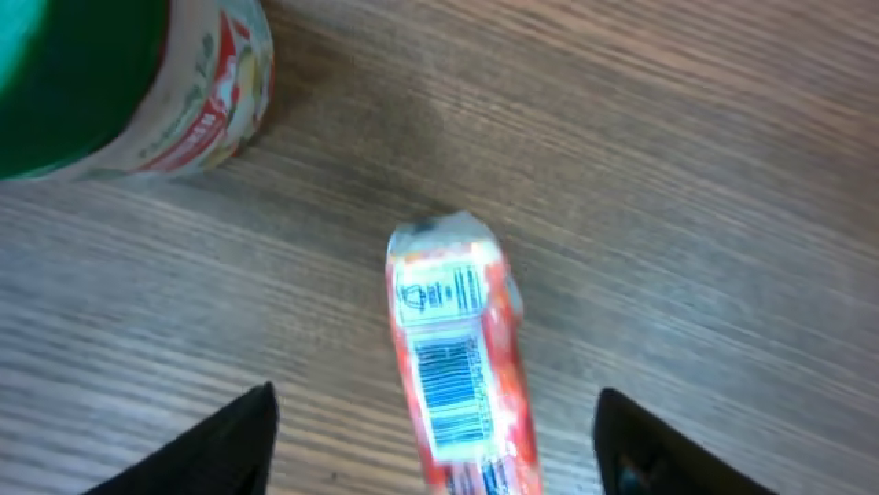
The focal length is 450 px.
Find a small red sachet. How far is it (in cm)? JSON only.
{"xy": [456, 360], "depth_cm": 8.4}
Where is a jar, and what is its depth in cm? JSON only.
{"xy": [131, 74], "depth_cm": 6.8}
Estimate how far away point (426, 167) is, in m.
0.139
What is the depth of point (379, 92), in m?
0.134
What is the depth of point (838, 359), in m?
0.155
